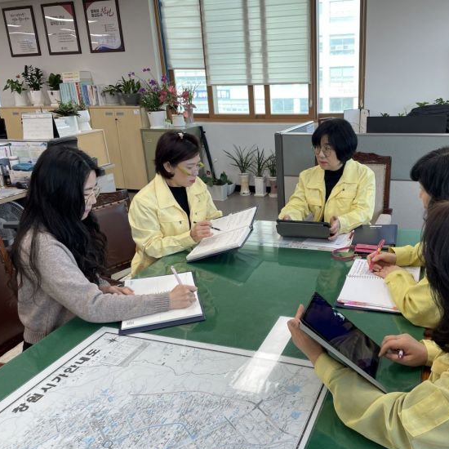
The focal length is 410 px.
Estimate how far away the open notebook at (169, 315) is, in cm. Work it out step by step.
Edge pixels: (119, 331), (205, 316)
Actual size ≈ 24.4 cm
Apparent size = √((205 - 119)² + (331 - 316)²) = 87 px
Distance = focal length · actual size / apparent size = 410 · 24.4 / 87 = 115.0 cm
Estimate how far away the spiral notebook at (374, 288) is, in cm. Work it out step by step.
Edge pixels: (349, 270), (418, 280)
Actual size ≈ 21.7 cm
Apparent size = √((418 - 349)² + (280 - 270)²) = 70 px
Distance = focal length · actual size / apparent size = 410 · 21.7 / 70 = 127.1 cm
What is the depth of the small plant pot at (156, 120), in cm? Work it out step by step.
Edge pixels: (148, 117), (166, 117)
Actual size ≈ 23.9 cm
Apparent size = 166 - 148 = 18 px
Distance = focal length · actual size / apparent size = 410 · 23.9 / 18 = 544.4 cm
